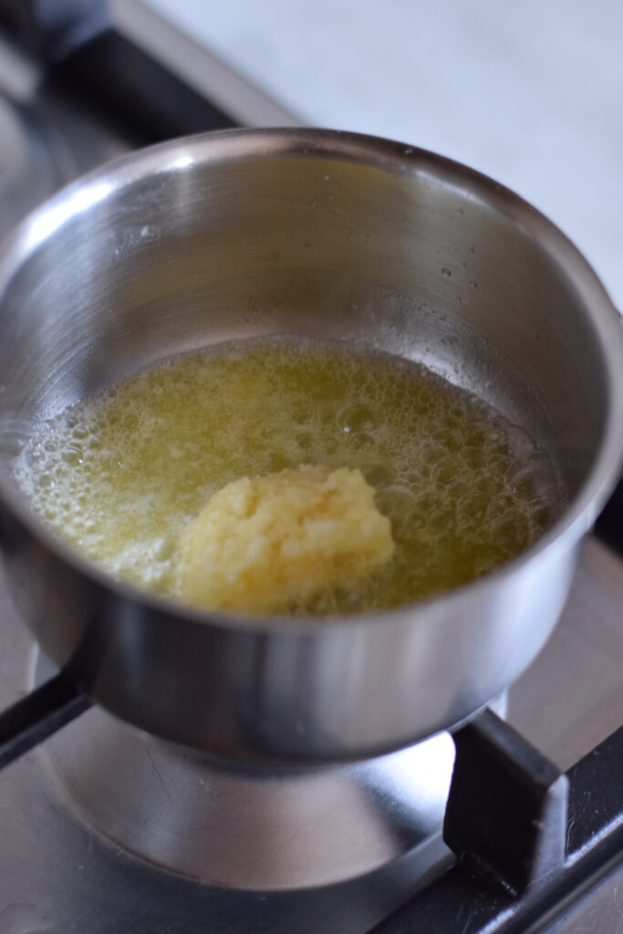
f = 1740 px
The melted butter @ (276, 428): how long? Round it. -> 12 centimeters
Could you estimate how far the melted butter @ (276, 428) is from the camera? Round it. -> 42 centimeters
